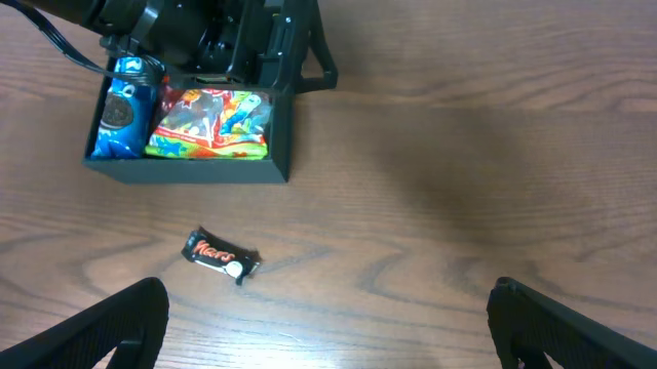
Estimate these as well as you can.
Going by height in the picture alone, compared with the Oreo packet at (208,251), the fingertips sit lower.
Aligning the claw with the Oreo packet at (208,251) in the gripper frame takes 12.6 centimeters left and 14.3 centimeters down.
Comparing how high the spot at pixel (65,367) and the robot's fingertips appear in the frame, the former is lower.
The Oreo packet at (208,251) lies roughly 29.1 centimeters from the fingertips.
